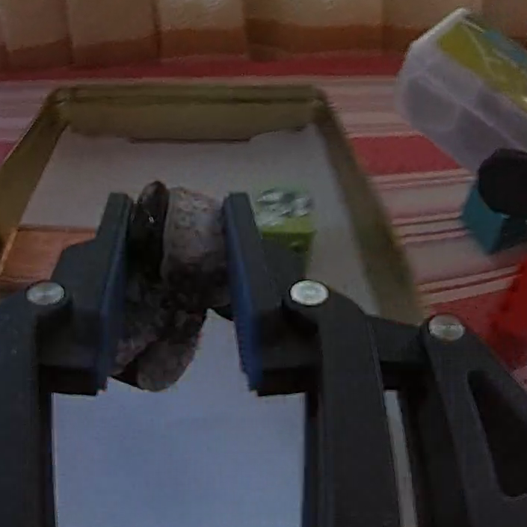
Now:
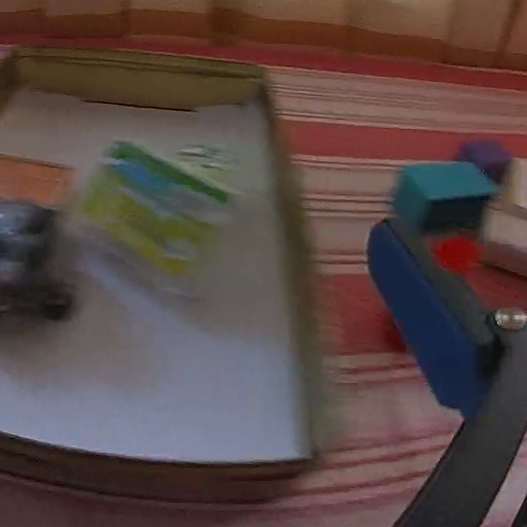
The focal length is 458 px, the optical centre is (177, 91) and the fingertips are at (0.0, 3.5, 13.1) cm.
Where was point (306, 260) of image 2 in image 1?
[411, 292]
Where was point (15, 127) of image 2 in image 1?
[64, 181]
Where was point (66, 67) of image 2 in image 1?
[108, 108]
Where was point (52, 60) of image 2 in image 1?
[93, 102]
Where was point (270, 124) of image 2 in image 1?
[337, 147]
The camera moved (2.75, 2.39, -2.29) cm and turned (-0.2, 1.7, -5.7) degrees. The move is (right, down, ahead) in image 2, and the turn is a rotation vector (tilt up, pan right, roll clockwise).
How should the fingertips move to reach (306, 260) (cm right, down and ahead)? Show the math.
Same point in image 1: (411, 292)
Lens distortion: too large to triangulate
Depth ≈ 18.2 cm
Right of the camera ≈ 5.5 cm
Down from the camera ≈ 7.3 cm
From the fingertips = (right, down, depth) − fingertips = (5.5, 7.3, 18.2) − (0.0, 3.5, 13.1) = (5.5, 3.8, 5.1) cm
Would closing now pinch that exact spot? no
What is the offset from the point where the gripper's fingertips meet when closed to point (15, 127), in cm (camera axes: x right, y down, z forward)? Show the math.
Same point in image 1: (64, 181)
Lens distortion: small
With the camera's turn undone = (64, 181) rotated by (0.2, -1.7, 5.7) degrees = (41, 168)
Parallax in y = 168 − 127 = 41 px
Pixels from centre = 168 − 91 = 77 px
Depth = (focal length × move down − pixels from centre × move ahead) / parallax = (458 × 2.39 − 77 × (-2.29)) / 41 = (1094.62 − (-176.33)) / 41 = 1270.95 / 41 = 31.0 cm
Right of the camera ≈ -11.5 cm
Down from the camera ≈ 2.6 cm
From the fingertips = (right, down, depth) − fingertips = (-11.5, 2.6, 31.0) − (0.0, 3.5, 13.1) = (-11.5, -0.9, 17.9) cm
Would closing now pinch that exact spot? no
